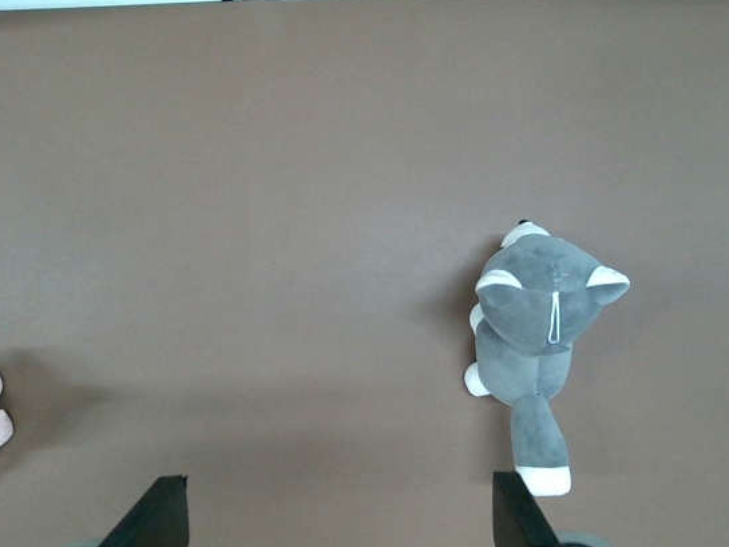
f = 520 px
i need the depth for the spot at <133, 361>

61.7 cm

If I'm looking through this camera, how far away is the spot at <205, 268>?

62.3 cm

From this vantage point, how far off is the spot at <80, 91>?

64.0 cm

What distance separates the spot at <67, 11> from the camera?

64.7 cm

